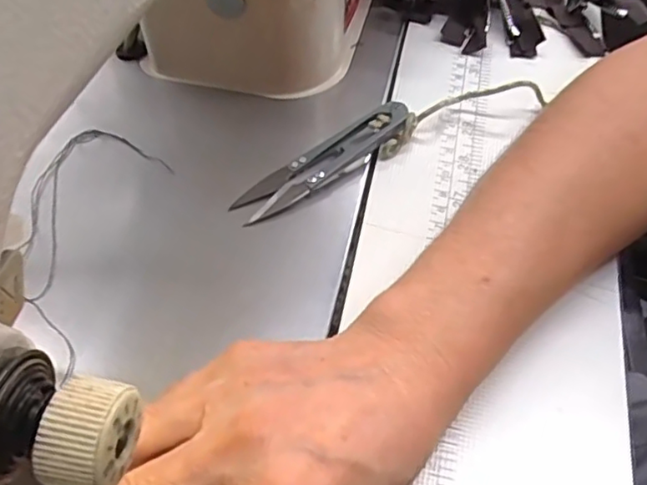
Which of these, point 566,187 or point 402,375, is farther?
point 566,187

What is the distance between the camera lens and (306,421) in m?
0.186

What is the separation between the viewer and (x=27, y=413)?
4.37 inches

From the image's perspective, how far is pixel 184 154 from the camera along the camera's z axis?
312 mm

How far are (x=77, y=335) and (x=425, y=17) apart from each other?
27.8cm

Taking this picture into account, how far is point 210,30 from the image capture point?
1.027 ft

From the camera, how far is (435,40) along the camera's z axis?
0.375 metres

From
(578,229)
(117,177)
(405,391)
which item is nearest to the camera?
(405,391)

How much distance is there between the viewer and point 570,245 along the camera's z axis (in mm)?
244

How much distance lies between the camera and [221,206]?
0.297 meters

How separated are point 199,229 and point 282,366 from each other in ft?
0.357

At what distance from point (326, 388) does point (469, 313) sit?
2.42 inches

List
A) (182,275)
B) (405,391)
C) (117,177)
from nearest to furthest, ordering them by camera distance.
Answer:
(405,391) → (182,275) → (117,177)

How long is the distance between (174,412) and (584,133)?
0.197 m

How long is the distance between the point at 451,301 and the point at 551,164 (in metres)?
0.077

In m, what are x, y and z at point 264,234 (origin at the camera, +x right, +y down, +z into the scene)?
(-0.028, -0.004, 0.286)

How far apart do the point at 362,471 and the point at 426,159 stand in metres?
0.179

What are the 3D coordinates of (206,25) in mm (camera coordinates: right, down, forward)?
(-60, -111, 311)

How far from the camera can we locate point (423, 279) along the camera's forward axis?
23.3 centimetres

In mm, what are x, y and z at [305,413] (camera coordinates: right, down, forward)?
(-6, 52, 188)

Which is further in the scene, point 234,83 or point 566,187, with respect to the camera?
point 234,83

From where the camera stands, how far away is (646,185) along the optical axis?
25.2 centimetres

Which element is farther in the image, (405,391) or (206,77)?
(206,77)
